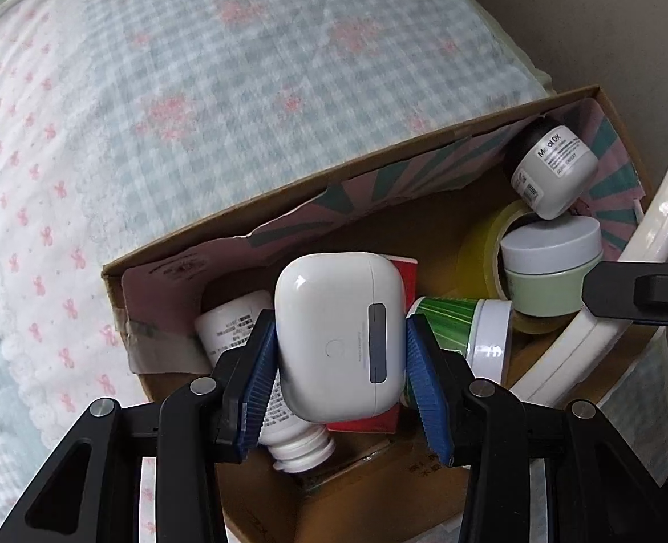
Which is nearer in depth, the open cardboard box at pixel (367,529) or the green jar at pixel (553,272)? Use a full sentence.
Between the open cardboard box at pixel (367,529) and the green jar at pixel (553,272), the one that comes first in depth is the open cardboard box.
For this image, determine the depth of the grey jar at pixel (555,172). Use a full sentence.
From the viewpoint of this photo, the grey jar at pixel (555,172) is 16.2 centimetres away.
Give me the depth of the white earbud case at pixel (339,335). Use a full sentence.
The range from the camera to the white earbud case at pixel (339,335) is 10.2 centimetres.
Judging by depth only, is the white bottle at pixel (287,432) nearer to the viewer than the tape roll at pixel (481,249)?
Yes
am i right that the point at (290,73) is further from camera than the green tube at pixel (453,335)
Yes
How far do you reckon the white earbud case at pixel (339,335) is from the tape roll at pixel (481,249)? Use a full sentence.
The vector from the white earbud case at pixel (339,335) to the tape roll at pixel (481,249) has a length of 13.8 centimetres.
